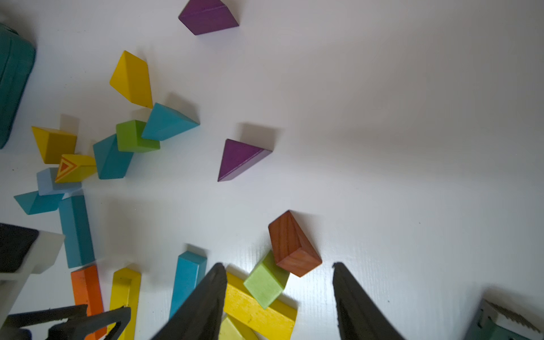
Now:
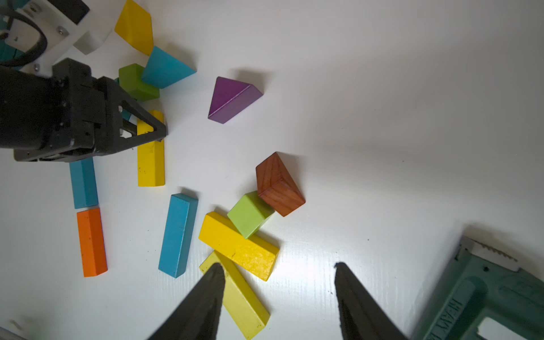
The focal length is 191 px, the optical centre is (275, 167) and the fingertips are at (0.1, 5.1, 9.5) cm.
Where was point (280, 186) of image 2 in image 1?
[299, 254]
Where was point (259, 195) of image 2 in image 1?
[277, 263]
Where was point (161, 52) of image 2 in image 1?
[163, 108]
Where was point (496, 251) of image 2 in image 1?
[519, 320]
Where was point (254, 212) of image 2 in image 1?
[272, 282]
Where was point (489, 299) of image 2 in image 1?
out of view
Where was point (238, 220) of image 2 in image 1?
[256, 290]
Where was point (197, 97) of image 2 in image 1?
[202, 153]
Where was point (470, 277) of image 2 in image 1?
out of view
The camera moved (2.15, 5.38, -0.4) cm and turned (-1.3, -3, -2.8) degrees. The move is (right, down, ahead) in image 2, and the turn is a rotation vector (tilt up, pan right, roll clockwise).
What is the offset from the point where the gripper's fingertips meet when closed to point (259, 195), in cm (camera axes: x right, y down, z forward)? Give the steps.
Match in image 1: (277, 263)
Lens distortion: small
With the camera's turn undone = (277, 263) rotated by (1.3, 3, 2.8) degrees = (282, 258)
Shift in y = 258 - 195 = 63 px
Pixels from centre = 258 - 167 = 91 px
Depth = (focal length * move down - pixels from centre * move ahead) / shift = (191 * 5.38 - 91 * (-0.4)) / 63 = (1027.58 - (-36.4)) / 63 = 1063.98 / 63 = 16.9 cm
Right of the camera ≈ -1.4 cm
Down from the camera ≈ 2.3 cm
From the fingertips = (right, down, depth) - fingertips = (-1.4, 2.3, 16.9) - (0.1, 5.1, 9.5) = (-1.5, -2.8, 7.4) cm
If I closed now, would that point be between the fingertips? no
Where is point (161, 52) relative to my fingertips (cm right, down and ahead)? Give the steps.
Match in image 1: (163, 108)
Lens distortion: small, but non-square pixels can throw off triangulation
Estimated depth ≈ 21.4 cm
Right of the camera ≈ -12.8 cm
Down from the camera ≈ -12.0 cm
From the fingertips = (right, down, depth) - fingertips = (-12.8, -12.0, 21.4) - (0.1, 5.1, 9.5) = (-12.9, -17.1, 11.9) cm
If I closed now, would that point be between the fingertips? no
